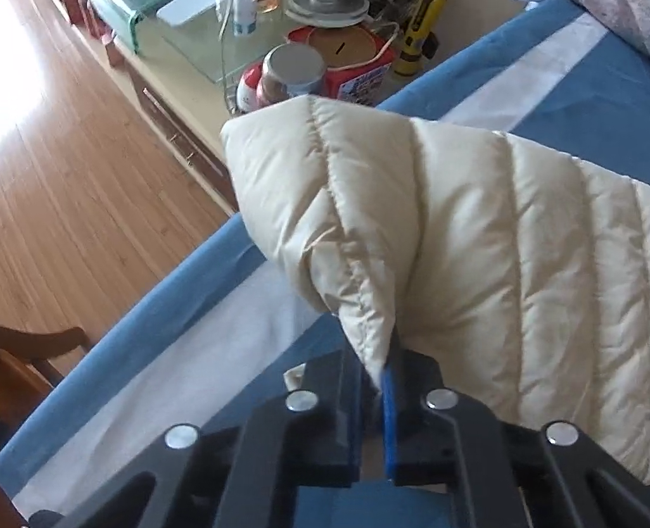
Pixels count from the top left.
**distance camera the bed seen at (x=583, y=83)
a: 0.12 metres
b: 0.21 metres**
b: 0.21 metres

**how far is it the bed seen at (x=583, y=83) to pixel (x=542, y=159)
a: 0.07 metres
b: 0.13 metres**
b: 0.13 metres

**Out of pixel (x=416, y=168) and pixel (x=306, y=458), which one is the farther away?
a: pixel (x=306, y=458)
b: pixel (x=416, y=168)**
b: pixel (x=416, y=168)

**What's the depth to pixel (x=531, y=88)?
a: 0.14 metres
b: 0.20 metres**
b: 0.20 metres

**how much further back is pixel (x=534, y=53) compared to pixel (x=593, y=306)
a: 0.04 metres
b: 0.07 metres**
b: 0.07 metres

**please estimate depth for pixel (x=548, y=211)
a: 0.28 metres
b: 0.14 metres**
b: 0.14 metres

